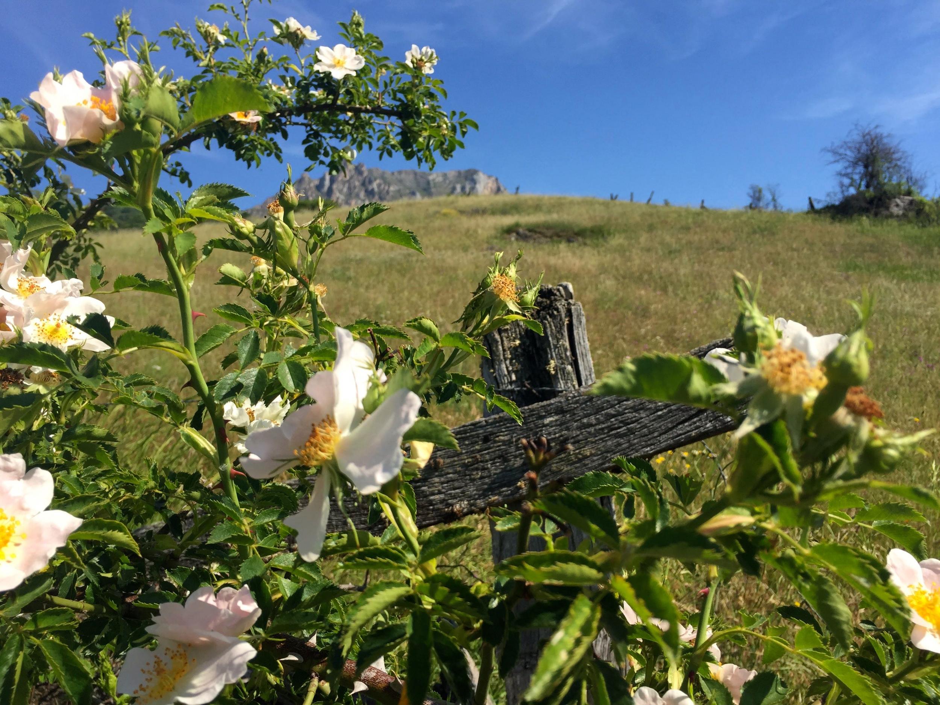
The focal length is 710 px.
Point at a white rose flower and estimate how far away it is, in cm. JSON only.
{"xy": [335, 437], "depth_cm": 18.2}
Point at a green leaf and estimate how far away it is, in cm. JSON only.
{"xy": [663, 380], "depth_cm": 15.0}
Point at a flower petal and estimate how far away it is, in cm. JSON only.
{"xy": [378, 443], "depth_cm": 16.6}
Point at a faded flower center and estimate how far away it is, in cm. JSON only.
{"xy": [790, 371], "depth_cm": 14.3}
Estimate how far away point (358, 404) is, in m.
0.18
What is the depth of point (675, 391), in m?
0.15
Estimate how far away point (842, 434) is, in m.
0.14
